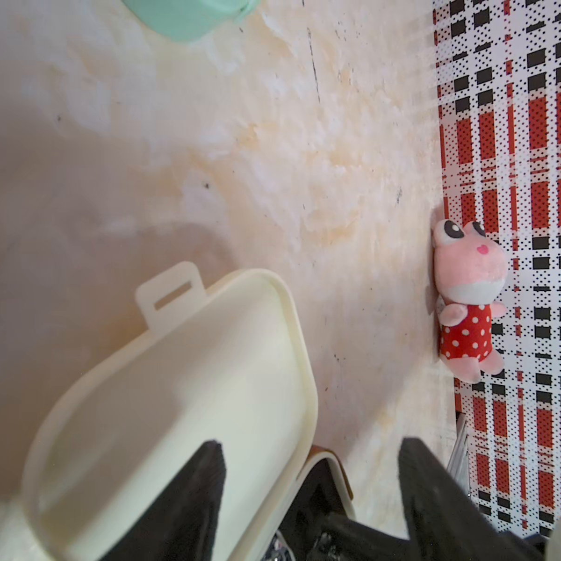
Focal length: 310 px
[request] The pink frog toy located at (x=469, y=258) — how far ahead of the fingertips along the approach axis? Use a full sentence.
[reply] Ignoring sideways offset, the pink frog toy is ahead of the fingertips along the gripper's axis by 305 mm.
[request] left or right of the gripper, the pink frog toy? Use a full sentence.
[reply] To bring the tool in line with the pink frog toy, nudge it right.
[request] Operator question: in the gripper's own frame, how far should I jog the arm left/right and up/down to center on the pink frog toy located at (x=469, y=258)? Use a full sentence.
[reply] The gripper should go 205 mm to the right and 72 mm down.
